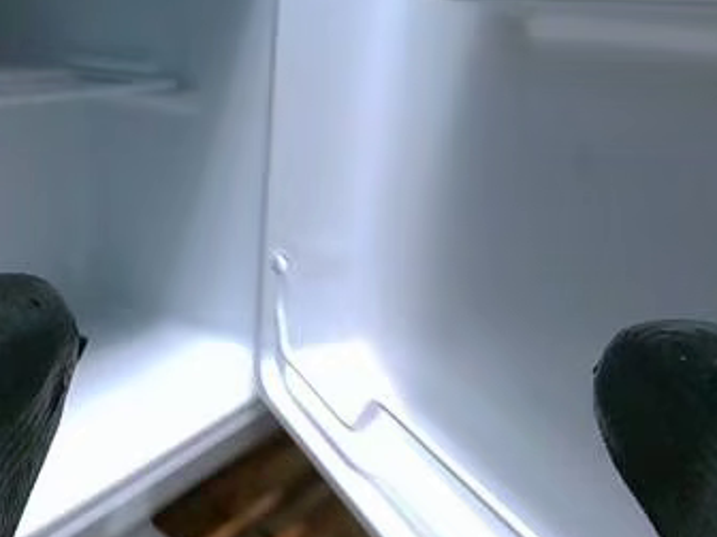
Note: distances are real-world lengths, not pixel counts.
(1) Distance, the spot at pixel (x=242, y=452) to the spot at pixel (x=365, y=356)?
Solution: Going straight from the spot at pixel (x=242, y=452) to the spot at pixel (x=365, y=356) covers 84 mm.
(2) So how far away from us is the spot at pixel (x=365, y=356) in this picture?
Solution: The spot at pixel (x=365, y=356) is at a depth of 472 mm.
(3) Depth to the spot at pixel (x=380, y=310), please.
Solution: The spot at pixel (x=380, y=310) appears at a camera distance of 459 mm.
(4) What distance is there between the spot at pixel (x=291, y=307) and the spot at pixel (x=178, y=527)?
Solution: Measured point to point, the spot at pixel (x=291, y=307) and the spot at pixel (x=178, y=527) are 129 mm apart.
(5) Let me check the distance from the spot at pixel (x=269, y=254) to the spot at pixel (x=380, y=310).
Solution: Straight-line distance, the spot at pixel (x=269, y=254) to the spot at pixel (x=380, y=310): 65 mm.
